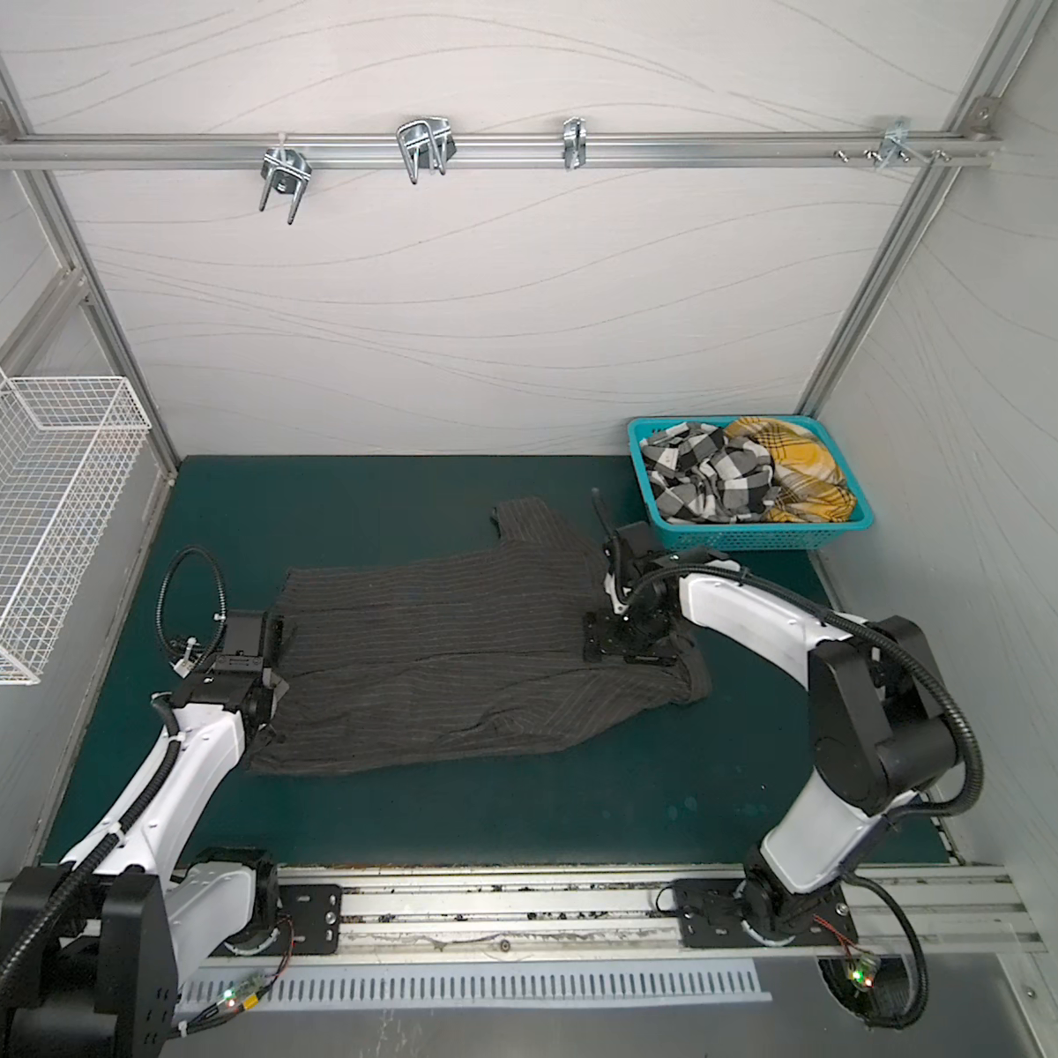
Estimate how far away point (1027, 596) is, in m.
0.755
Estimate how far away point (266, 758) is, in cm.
86.2
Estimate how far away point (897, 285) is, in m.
0.975
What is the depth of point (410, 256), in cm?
95.6
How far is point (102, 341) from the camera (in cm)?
103.4
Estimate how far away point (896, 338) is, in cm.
97.5
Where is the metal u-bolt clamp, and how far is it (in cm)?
(427, 144), 79.2 cm
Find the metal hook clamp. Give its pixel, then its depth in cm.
(284, 167), 81.1 cm
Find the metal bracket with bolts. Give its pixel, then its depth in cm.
(896, 141), 78.8 cm
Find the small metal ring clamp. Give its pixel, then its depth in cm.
(575, 147), 80.5 cm
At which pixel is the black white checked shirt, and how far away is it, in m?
(699, 473), 1.118 m
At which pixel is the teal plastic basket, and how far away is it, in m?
(772, 482), 1.054 m
